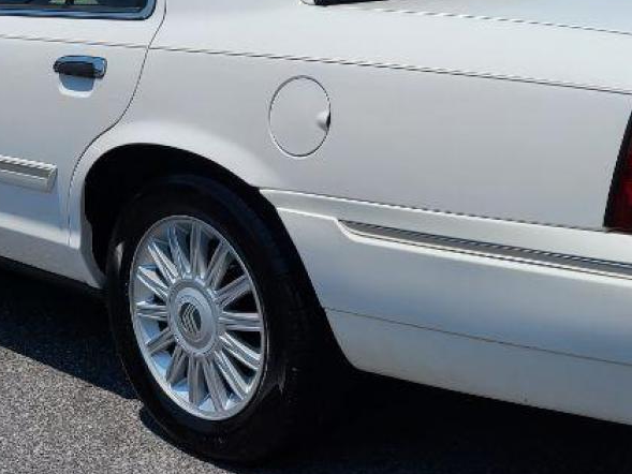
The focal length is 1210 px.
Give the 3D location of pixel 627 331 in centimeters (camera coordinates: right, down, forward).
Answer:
(59, 18, 232)

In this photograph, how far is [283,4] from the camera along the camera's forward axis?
2.88 m

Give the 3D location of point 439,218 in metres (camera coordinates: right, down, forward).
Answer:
(0.26, -0.04, 2.52)

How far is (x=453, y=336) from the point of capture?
2.59 meters

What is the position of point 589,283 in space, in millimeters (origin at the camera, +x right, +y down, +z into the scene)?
(529, 89, 2343)

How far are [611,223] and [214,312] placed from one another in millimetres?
1160

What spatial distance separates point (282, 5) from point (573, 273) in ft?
3.28

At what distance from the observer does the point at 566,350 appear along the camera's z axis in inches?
95.4

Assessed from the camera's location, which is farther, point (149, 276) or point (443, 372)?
point (149, 276)

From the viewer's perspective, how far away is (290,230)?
110 inches

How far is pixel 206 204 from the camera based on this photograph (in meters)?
3.00

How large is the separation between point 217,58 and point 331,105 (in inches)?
15.9

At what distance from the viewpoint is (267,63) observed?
2812mm

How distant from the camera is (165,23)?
3.12 meters

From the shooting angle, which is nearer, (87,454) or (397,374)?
(397,374)

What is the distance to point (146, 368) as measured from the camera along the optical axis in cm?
333

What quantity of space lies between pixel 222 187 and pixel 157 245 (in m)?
0.34

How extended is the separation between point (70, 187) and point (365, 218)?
1.08 m

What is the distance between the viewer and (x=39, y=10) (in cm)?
354

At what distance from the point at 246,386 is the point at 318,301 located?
1.19 ft

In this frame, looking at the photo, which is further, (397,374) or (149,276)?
(149,276)
